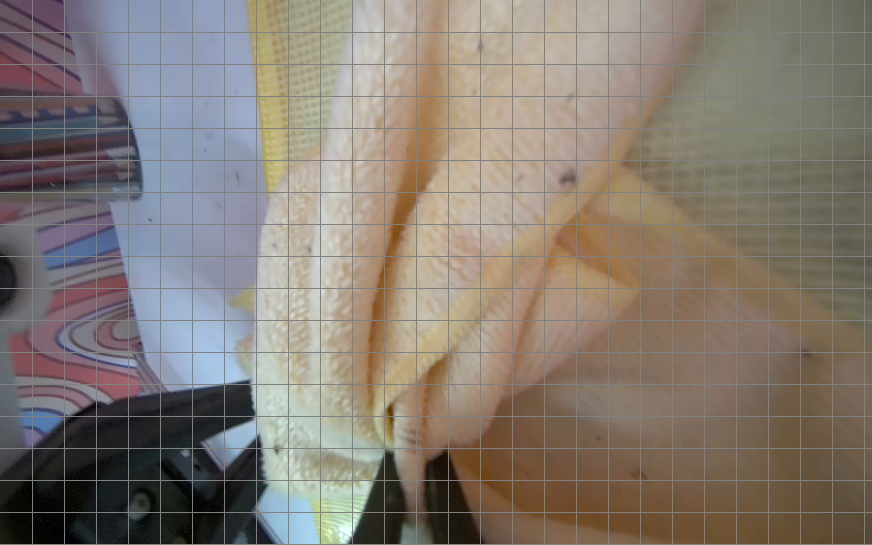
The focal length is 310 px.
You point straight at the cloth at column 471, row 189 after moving 0 centimeters to the right and 8 centimeters up.
